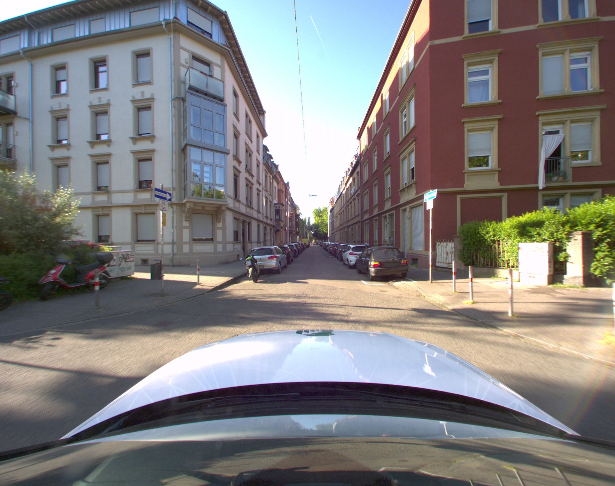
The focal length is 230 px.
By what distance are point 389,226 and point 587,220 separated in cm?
1171

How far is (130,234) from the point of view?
14599mm

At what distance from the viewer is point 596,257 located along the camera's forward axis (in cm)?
665

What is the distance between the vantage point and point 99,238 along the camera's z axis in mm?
15355

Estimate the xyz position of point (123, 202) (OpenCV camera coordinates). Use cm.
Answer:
(-1184, -243, 1446)

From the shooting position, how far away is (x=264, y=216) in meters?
28.6

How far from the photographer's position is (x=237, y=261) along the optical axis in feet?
57.0

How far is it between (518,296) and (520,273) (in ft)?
7.44

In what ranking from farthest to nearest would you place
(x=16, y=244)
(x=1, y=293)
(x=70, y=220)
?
(x=70, y=220) → (x=16, y=244) → (x=1, y=293)

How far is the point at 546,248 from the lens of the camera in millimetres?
7207

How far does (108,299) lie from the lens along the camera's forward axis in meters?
6.44

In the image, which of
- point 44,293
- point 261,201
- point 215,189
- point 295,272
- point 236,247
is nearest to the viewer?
point 44,293

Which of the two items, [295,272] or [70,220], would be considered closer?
[70,220]

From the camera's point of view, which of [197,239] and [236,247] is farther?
[236,247]

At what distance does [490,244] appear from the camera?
29.7 ft

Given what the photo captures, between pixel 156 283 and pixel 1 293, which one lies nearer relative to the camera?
pixel 1 293

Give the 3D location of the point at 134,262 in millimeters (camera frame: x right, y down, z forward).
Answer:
(-7637, 870, 9905)

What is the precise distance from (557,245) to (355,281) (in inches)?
255

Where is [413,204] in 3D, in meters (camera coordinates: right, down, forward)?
(6.07, -2.16, 13.73)

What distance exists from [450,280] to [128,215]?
59.7 feet

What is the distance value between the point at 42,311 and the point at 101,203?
12.7m

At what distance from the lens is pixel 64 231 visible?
8.03 m

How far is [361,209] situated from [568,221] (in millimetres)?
21656
